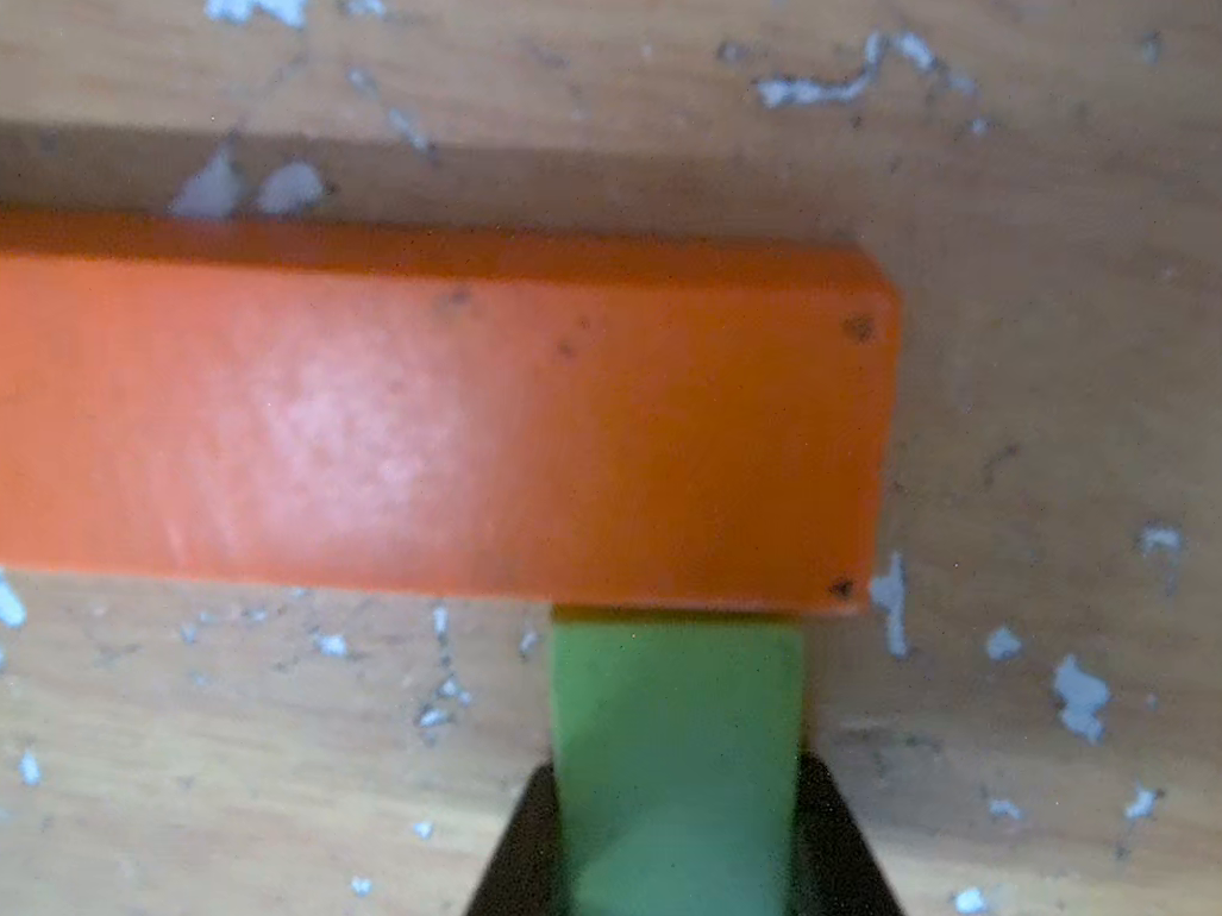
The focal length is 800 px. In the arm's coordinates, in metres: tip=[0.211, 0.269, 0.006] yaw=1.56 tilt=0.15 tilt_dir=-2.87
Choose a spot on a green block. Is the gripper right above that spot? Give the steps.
Green block: pixel (676, 704)
Spot straight below the gripper: (667, 805)
Error right in the image ~ 0.001 m
Error up in the image ~ 0.022 m
Image right, in the arm's axes = (cos(yaw), sin(yaw)) = (cos(1.56), sin(1.56)) = (0.011, 1.000)
Image up, in the arm's axes = (-sin(yaw), cos(yaw)) = (-1.000, 0.011)
Move = error right * image right + error up * image up = 0.001 * (0.011, 1.000) + 0.022 * (-1.000, 0.011) = (-0.022, 0.001) m
Goal = tip + move = (0.211, 0.269) + (-0.022, 0.001) = (0.189, 0.270) m
Distance to move = sqrt((-0.022)**2 + 0.001**2) = 0.022 m
Lined up (within 0.02 m)? 0.022 >= 0.02, so no
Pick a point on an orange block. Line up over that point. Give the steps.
Orange block: pixel (373, 409)
Spot straight below the gripper: (667, 805)
Error right in the image ~ -0.025 m
Error up in the image ~ 0.052 m
Image right, in the arm's axes = (cos(yaw), sin(yaw)) = (cos(1.56), sin(1.56)) = (0.011, 1.000)
Image up, in the arm's axes = (-sin(yaw), cos(yaw)) = (-1.000, 0.011)
Move = error right * image right + error up * image up = -0.025 * (0.011, 1.000) + 0.052 * (-1.000, 0.011) = (-0.052, -0.024) m
Goal = tip + move = (0.211, 0.269) + (-0.052, -0.024) = (0.159, 0.245) m
Distance to move = sqrt((-0.052)**2 + (-0.024)**2) = 0.057 m
Lined up before moving (within 0.02 m)? 0.057 >= 0.02, so no
